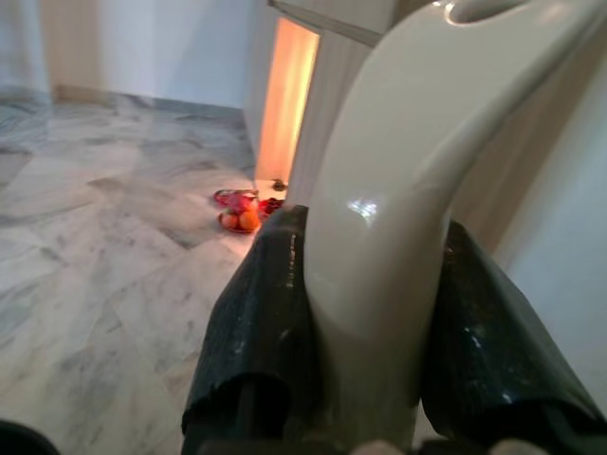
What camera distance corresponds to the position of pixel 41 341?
0.873 metres

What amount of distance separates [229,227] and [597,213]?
3.515 ft

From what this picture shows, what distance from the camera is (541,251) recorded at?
82.0cm

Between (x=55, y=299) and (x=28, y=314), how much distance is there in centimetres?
6.7

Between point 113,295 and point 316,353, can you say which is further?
point 113,295

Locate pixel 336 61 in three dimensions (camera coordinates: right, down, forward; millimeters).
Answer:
(74, -356, 861)

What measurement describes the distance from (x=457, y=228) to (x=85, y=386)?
3.149 ft

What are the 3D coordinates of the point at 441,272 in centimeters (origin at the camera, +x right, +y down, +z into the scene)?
(2.2, 0.8, 6.2)

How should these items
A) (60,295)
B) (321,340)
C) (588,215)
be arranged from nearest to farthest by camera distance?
(321,340) → (588,215) → (60,295)

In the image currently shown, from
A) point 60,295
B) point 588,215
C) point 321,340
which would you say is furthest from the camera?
point 60,295

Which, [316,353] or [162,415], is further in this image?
[162,415]

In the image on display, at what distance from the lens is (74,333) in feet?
2.979

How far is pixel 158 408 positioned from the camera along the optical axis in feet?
2.654

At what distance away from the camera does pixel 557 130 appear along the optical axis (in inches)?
30.23

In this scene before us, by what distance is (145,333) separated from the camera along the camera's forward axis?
0.948 meters

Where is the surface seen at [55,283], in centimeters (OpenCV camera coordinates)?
(-66.3, 17.1, 102.7)

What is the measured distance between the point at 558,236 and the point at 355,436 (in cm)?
89.0

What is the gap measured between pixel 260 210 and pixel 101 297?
65.1 cm

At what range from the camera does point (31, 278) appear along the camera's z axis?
1.028 meters

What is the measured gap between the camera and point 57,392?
0.798 meters

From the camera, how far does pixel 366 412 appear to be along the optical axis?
2.54 inches

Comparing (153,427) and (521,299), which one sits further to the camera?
(153,427)

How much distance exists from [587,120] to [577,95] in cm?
6.1
